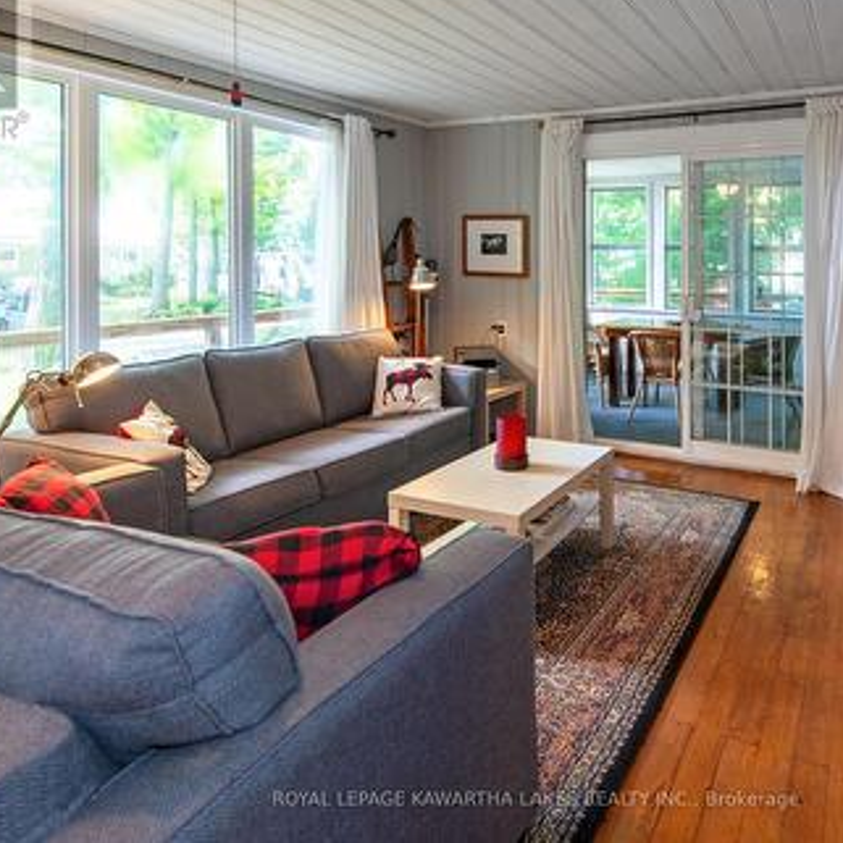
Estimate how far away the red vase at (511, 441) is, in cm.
330.6
